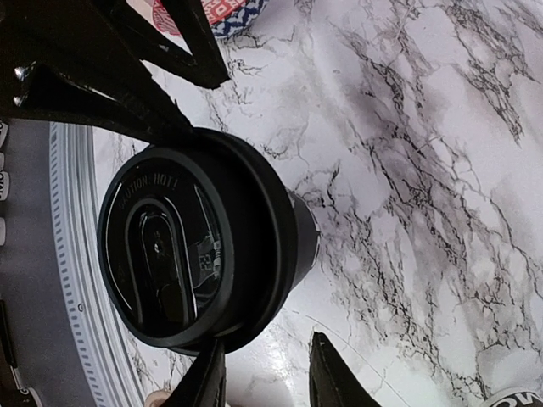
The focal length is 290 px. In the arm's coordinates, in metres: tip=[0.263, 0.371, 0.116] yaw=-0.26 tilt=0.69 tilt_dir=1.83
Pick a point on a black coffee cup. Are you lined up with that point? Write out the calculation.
Black coffee cup: at (208, 243)
Going straight down, the gripper lands at: (325, 295)
Offset right in the picture ≈ -0.011 m
Offset up in the picture ≈ 0.038 m
Picture right, in the arm's axes = (cos(yaw), sin(yaw)) = (cos(-0.26), sin(-0.26)) = (0.966, -0.257)
Picture up, in the arm's axes = (-sin(yaw), cos(yaw)) = (0.257, 0.966)
Move = offset right × picture right + offset up × picture up = -0.011 × (0.966, -0.257) + 0.038 × (0.257, 0.966) = (-0.001, 0.040) m
Goal = tip + move = (0.263, 0.371) + (-0.001, 0.040) = (0.262, 0.411) m
Distance to move = √((-0.001)² + 0.040²) = 0.040 m
Lined up (within 0.02 m)? 0.040 ≥ 0.02, so no
